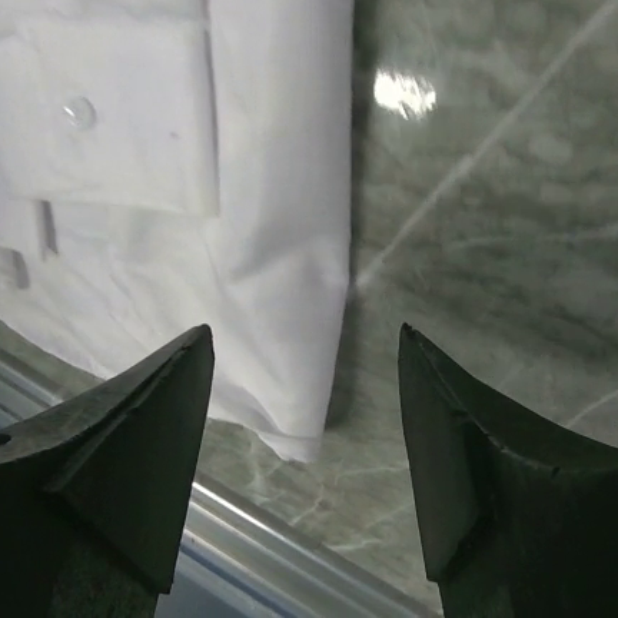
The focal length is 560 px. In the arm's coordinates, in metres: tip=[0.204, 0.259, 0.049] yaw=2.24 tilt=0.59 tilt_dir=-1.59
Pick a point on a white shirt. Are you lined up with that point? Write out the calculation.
White shirt: at (103, 116)
Spot straight below the gripper: (363, 276)
Error right in the image ≈ -0.086 m
Error up in the image ≈ 0.045 m
Image right, in the arm's axes = (cos(yaw), sin(yaw)) = (cos(2.24), sin(2.24)) = (-0.620, 0.784)
Image up, in the arm's axes = (-sin(yaw), cos(yaw)) = (-0.784, -0.620)
Move = error right × image right + error up × image up = -0.086 × (-0.620, 0.784) + 0.045 × (-0.784, -0.620) = (0.018, -0.095) m
New position = tip + move = (0.204, 0.259) + (0.018, -0.095) = (0.222, 0.164) m
Length of the move = √(0.018² + (-0.095)²) = 0.097 m
Lined up (within 0.02 m)? 0.097 ≥ 0.02, so no
